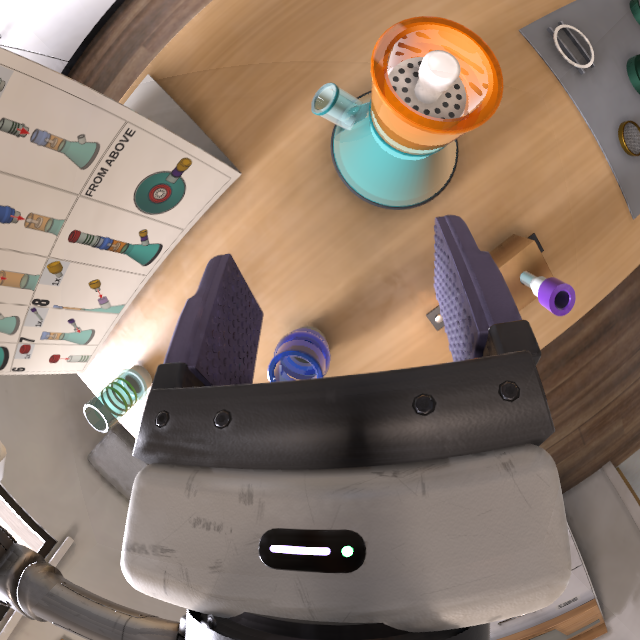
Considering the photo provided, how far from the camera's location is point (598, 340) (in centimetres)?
110.4

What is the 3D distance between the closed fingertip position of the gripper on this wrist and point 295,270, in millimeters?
224

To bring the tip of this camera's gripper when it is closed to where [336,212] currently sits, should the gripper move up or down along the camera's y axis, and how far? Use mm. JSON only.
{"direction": "up", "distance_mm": 89}

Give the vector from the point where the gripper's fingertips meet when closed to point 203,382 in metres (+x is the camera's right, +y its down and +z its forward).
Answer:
(-0.044, 0.039, -0.032)

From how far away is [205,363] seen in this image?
9.5 centimetres

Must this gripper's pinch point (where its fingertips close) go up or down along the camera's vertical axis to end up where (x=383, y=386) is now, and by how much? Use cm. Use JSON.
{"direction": "down", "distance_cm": 3.3}

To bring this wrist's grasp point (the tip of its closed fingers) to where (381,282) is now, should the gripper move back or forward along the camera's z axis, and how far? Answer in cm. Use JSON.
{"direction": "forward", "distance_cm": 21.1}

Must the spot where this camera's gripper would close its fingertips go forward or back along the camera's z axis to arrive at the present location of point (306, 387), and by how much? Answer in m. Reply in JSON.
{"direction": "back", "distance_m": 0.060}

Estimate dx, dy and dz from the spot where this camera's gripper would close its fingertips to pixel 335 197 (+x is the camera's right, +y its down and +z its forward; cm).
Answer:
(0.8, -10.3, 18.6)

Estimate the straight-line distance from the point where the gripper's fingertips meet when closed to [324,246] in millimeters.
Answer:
213

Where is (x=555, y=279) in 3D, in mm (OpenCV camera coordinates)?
(184, -32, 211)

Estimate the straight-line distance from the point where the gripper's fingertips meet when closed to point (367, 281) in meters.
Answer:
0.218

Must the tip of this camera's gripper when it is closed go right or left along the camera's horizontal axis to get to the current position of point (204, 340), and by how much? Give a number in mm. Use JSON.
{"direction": "left", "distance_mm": 43}

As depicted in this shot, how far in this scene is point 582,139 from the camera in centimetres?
24.5

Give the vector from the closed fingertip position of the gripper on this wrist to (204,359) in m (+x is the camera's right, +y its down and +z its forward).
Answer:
(-0.042, 0.032, -0.034)

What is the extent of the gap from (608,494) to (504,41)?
7.115 feet

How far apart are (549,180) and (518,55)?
0.475 ft

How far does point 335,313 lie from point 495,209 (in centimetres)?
20.7

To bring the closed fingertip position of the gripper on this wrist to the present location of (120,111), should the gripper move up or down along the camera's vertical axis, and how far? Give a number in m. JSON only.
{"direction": "up", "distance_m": 0.138}

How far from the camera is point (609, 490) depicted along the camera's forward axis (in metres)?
1.192
